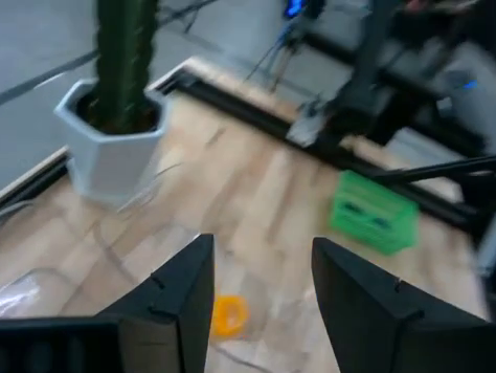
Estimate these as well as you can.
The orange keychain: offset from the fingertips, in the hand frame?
Left 0.9 inches, down 9.4 inches, forward 9.7 inches

